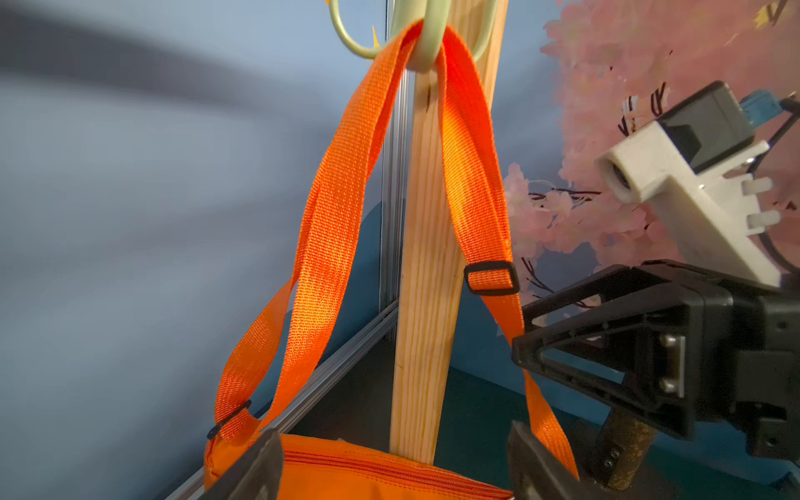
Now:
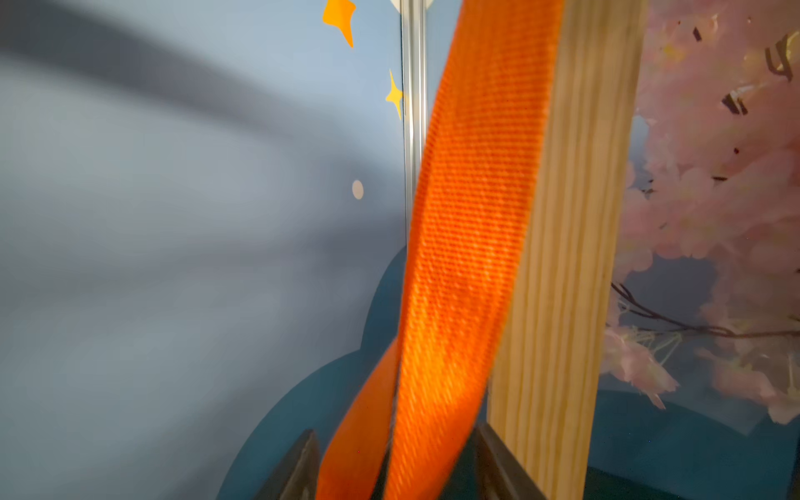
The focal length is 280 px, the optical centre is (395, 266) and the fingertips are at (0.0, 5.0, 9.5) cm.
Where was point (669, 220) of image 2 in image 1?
[552, 223]
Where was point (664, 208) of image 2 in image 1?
[550, 214]
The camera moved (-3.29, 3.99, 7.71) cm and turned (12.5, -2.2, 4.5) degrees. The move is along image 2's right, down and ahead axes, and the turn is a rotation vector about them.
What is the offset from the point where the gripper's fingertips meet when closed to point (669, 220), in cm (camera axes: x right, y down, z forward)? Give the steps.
Same point in image 1: (552, 223)
Lens distortion: small
With the camera's turn undone = (552, 223) rotated by (-12.5, 2.2, -4.5) degrees = (563, 271)
Parallax in x = 563 - 669 = -106 px
Pixels from centre = 563 - 395 = 168 px
Depth = (focal length * move right - pixels from centre * move ahead) / parallax = (280 * (-3.29) - 168 * 7.71) / (-106) = (-921.2 - 1295.28) / (-106) = -2216.48 / (-106) = 20.9 cm
Right of the camera = (x - centre x) * depth / focal length = (669 - 395) * 20.9 / 280 = 20.5 cm
Down from the camera = (y - centre y) * depth / focal length = (220 - 266) * 20.9 / 280 = -3.4 cm
From the fingertips = (right, down, depth) - fingertips = (20.5, -3.4, 20.9) - (0.0, 5.0, 9.5) = (20.5, -8.4, 11.4) cm
Between the fingers? no
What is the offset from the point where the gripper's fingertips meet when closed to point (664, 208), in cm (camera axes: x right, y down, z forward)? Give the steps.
Same point in image 1: (550, 214)
Lens distortion: small
With the camera's turn undone = (550, 214) rotated by (-12.5, 2.2, -4.5) degrees = (559, 263)
Parallax in x = 559 - 664 = -105 px
Pixels from centre = 559 - 395 = 164 px
Depth = (focal length * move right - pixels from centre * move ahead) / parallax = (280 * (-3.29) - 164 * 7.71) / (-105) = (-921.2 - 1264.44) / (-105) = -2185.64 / (-105) = 20.8 cm
Right of the camera ~ 20.0 cm
Down from the camera ~ -4.1 cm
From the fingertips = (right, down, depth) - fingertips = (20.0, -4.1, 20.8) - (0.0, 5.0, 9.5) = (20.0, -9.1, 11.3) cm
Between the fingers? no
